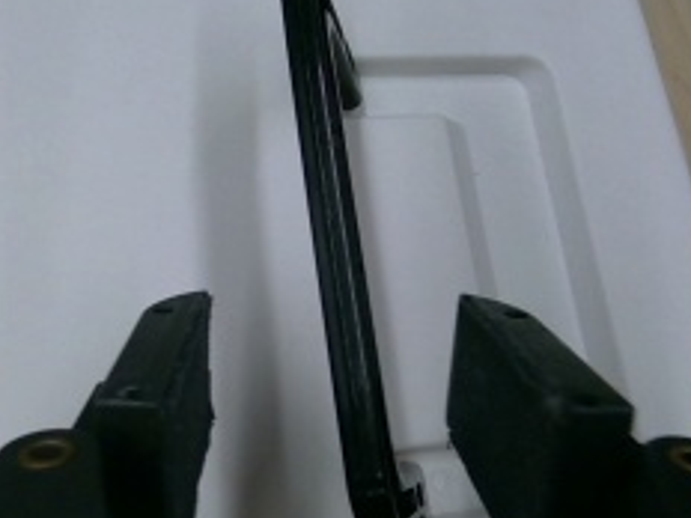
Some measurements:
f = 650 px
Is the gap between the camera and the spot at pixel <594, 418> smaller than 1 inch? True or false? false
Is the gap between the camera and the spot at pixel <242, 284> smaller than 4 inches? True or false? false
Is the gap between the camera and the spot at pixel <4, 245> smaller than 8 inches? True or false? true
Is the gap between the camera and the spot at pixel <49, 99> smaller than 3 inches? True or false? false
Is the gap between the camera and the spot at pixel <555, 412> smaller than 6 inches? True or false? true
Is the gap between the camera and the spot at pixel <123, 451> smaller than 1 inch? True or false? false
